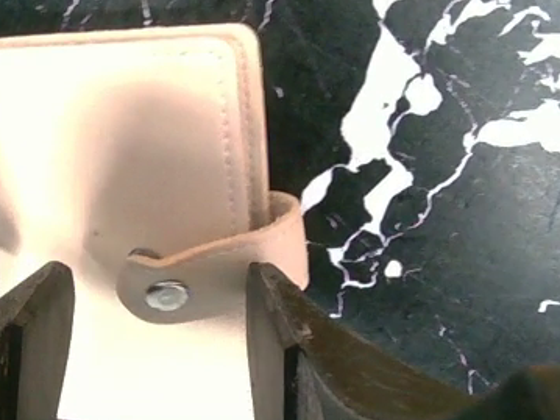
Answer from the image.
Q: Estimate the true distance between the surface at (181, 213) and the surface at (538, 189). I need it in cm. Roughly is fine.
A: 8 cm.
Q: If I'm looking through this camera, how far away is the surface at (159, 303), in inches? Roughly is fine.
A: 6 in.
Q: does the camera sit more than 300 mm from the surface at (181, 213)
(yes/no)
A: No.
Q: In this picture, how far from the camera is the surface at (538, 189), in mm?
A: 154 mm.
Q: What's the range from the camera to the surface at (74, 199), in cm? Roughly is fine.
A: 15 cm.
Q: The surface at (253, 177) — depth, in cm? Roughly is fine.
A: 15 cm.
